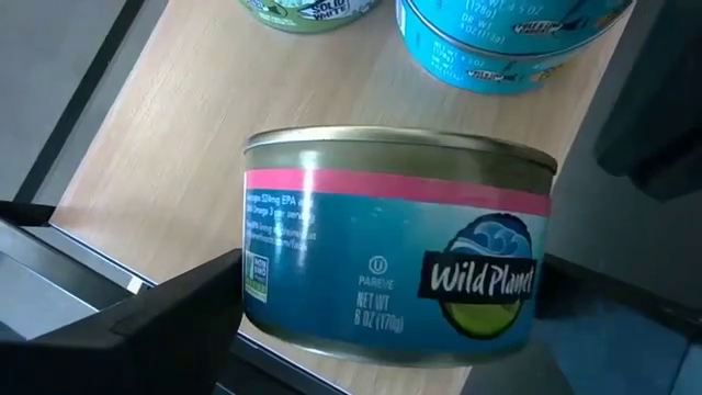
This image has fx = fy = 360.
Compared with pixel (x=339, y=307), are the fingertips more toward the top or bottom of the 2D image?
top
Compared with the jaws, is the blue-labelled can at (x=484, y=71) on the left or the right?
right
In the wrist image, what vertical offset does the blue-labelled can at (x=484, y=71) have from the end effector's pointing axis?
up: 2.2 inches
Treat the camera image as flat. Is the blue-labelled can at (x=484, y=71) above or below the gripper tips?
above
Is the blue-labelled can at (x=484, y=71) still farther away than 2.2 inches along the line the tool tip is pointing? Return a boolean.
false
